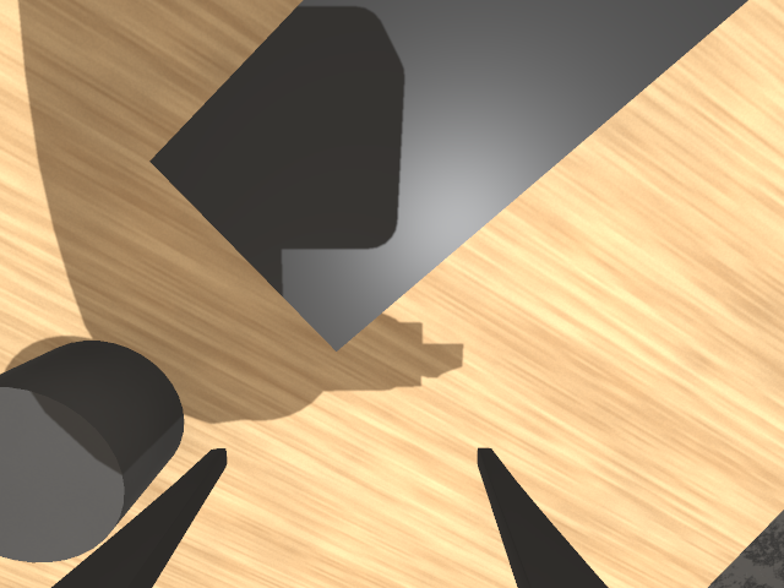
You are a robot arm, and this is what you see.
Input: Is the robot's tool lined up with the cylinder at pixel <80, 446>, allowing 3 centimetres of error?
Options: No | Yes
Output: No
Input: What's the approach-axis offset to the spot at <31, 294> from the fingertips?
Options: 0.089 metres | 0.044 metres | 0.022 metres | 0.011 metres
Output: 0.044 metres
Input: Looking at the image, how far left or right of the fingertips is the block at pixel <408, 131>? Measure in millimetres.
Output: Right by 14 millimetres.
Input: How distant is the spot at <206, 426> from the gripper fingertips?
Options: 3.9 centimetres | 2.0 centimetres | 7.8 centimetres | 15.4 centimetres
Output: 7.8 centimetres
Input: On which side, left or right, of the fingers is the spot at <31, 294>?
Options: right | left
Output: left
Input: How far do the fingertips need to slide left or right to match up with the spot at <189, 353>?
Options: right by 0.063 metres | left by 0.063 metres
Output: left by 0.063 metres
